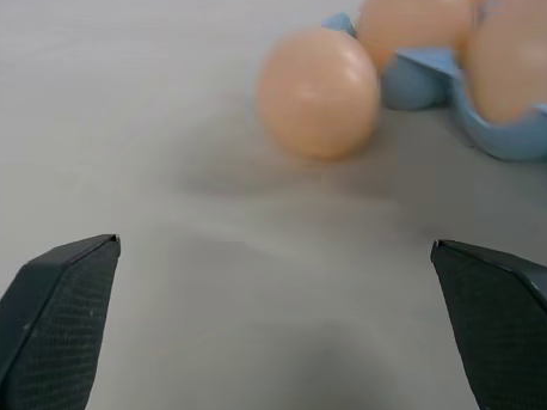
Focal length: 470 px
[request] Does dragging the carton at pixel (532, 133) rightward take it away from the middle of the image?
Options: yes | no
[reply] yes
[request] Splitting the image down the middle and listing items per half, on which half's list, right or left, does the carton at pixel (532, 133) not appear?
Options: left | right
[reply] left
